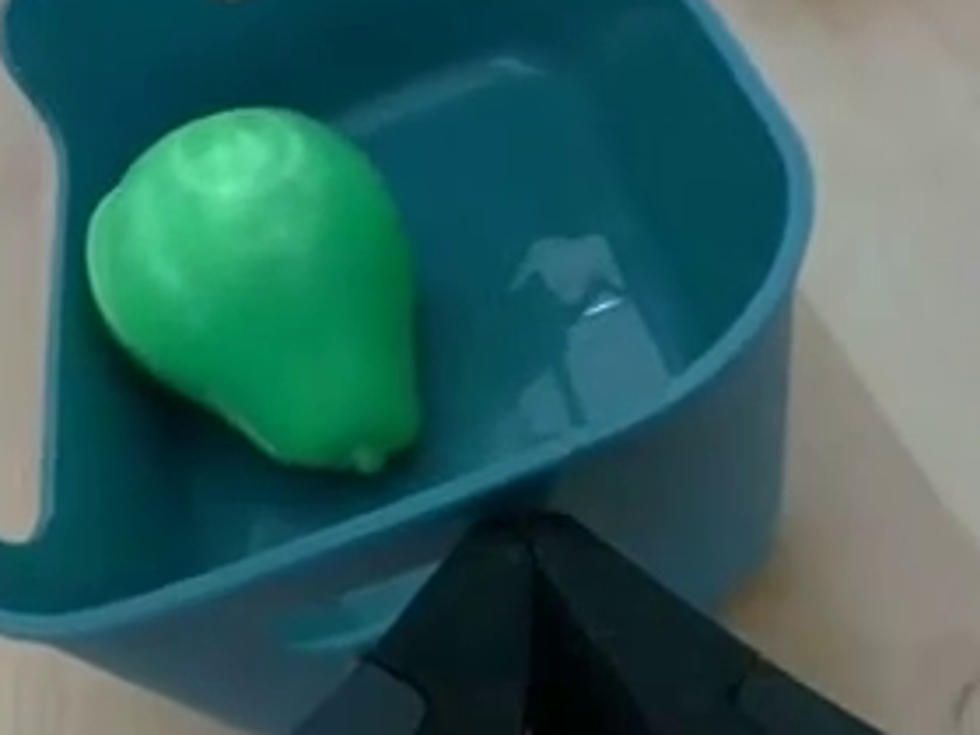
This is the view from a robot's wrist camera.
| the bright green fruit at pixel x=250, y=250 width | 4.8 centimeters |
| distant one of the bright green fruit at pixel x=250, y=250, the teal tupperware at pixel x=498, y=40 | the teal tupperware |
